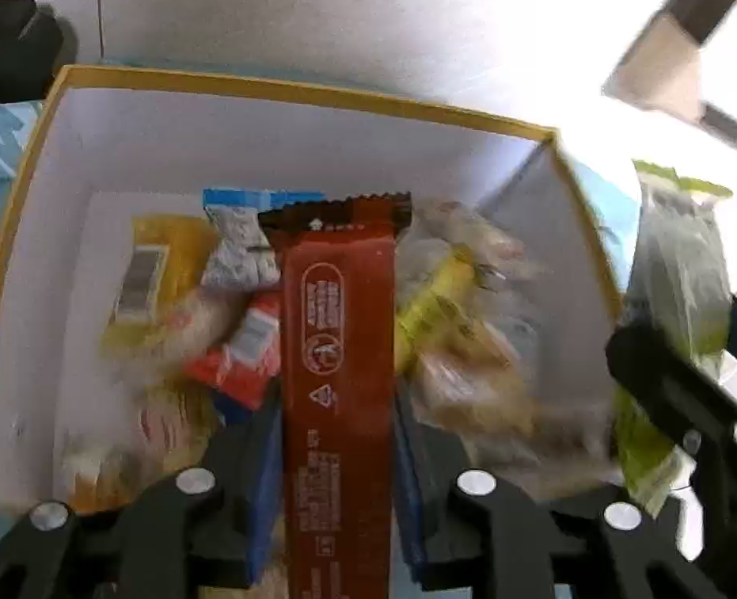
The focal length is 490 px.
Euclidean the surface at <479, 173>–the surface at <309, 120>: 13.6cm
closest to lens, the surface at <309, 120> or the surface at <479, 173>: the surface at <309, 120>
distance from camera to the surface at <68, 300>: 26.8cm
more remote of the surface at <587, 455> and the surface at <359, 116>: the surface at <359, 116>
the surface at <706, 189> range from camera: 14.5cm
the surface at <359, 116> distance from the surface at <52, 279>: 20.7cm
